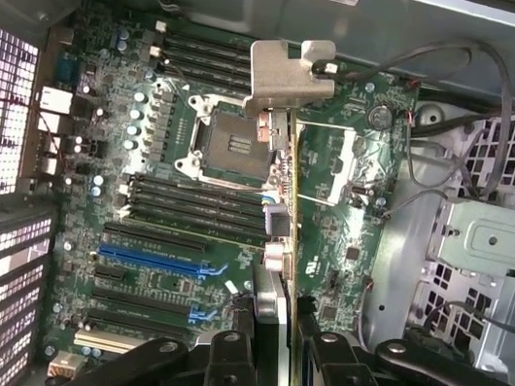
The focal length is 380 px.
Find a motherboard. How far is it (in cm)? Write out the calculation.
Position in the image: (167, 182)
Endpoints: (59, 171), (377, 248)
Span in pixels = √((377 − 59)² + (248 − 171)²) = 327 px
Physical span ≈ 28.8 cm
Depth = focal length × physical span / span in pixels = 380 × 28.8 / 327 = 33.5 cm
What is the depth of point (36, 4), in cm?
24.1
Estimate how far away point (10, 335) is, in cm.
29.7
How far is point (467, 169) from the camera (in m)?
0.341
